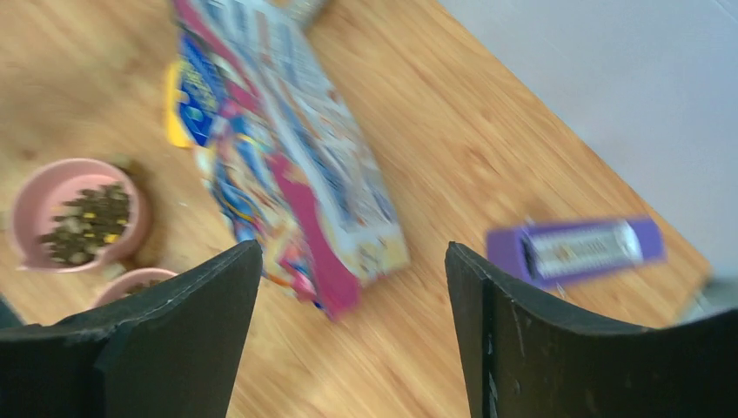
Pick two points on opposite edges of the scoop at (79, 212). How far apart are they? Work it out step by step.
Real size ≈ 12.6 cm
Edges: (79, 158), (79, 271)
Size in the image = 271 - 158 = 113 px
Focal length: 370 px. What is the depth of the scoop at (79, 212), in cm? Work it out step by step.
Depth = focal length × real size / size in the image = 370 × 12.6 / 113 = 41.3 cm
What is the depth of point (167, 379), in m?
0.08
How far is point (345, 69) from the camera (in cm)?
54.8
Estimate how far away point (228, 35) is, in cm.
27.7
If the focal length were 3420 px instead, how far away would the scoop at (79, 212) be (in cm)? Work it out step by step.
Depth = focal length × real size / size in the image = 3420 × 12.6 / 113 = 381.3 cm
